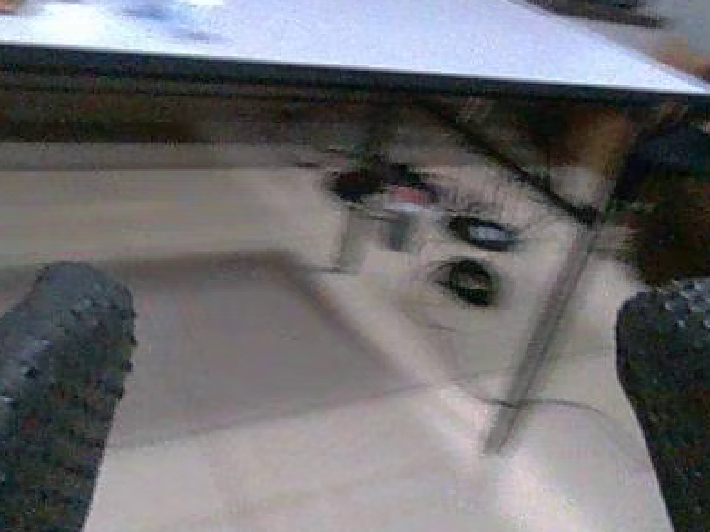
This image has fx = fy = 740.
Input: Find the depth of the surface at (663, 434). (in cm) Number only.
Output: 9.8
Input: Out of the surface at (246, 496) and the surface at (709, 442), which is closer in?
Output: surface at (709, 442)
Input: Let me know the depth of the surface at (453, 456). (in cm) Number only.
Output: 127.1
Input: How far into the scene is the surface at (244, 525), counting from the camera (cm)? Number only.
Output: 105.5
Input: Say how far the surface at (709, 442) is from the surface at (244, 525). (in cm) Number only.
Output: 104.9
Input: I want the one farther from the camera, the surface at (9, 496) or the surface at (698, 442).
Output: surface at (698, 442)
